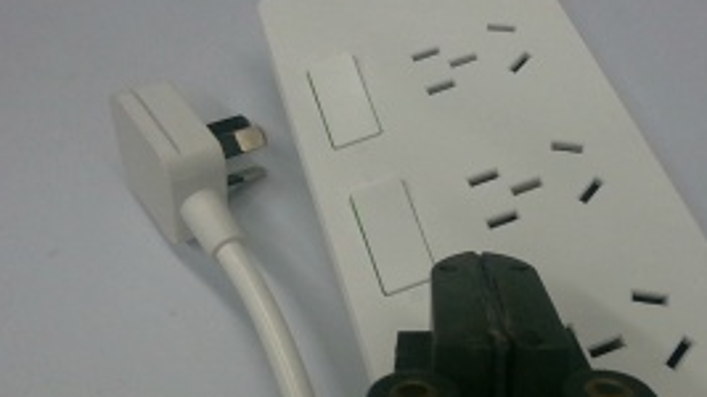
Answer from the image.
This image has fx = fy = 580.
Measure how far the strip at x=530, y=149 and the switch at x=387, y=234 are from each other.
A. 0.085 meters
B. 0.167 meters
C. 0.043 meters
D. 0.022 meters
C
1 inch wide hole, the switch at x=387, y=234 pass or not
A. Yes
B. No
A
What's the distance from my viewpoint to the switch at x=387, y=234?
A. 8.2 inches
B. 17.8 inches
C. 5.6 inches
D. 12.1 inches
C
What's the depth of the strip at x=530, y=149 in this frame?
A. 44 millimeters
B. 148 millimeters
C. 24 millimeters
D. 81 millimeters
B
